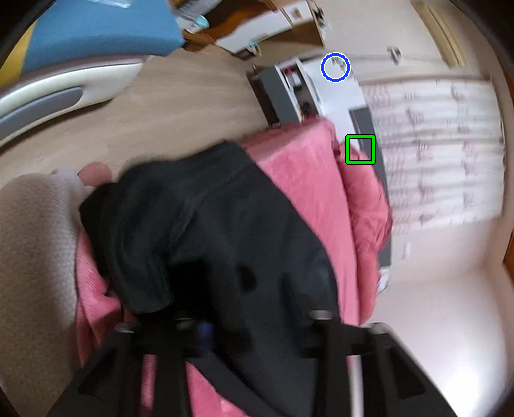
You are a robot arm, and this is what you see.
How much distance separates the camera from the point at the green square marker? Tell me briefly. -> About 4.9 feet.
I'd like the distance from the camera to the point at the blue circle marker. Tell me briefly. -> The point at the blue circle marker sits about 3.9 feet away.
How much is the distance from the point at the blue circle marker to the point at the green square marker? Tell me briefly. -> Estimated: 2.6 feet.
